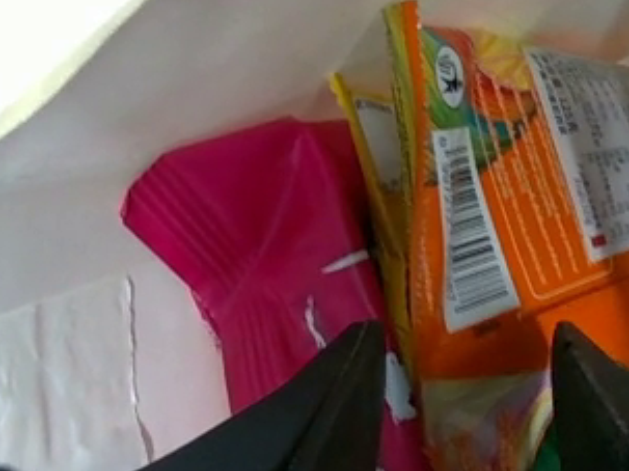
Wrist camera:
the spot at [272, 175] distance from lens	17cm
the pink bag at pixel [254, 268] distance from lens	17cm
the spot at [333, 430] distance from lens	10cm
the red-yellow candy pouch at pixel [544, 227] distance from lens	17cm
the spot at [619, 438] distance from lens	8cm
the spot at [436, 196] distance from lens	16cm
